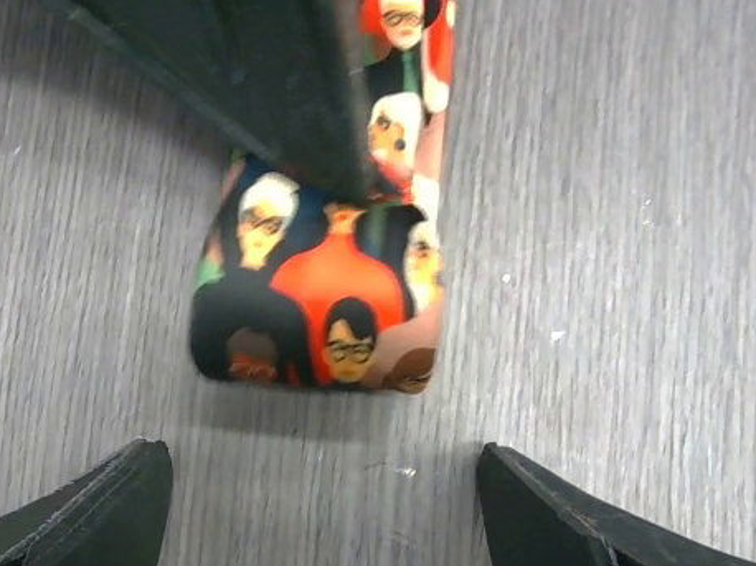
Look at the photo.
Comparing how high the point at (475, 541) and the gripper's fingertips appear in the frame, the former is lower.
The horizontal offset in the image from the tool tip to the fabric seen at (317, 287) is 0.1 cm left.
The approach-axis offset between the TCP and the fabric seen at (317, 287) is 1.4 cm.
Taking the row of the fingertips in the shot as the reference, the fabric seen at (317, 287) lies above it.
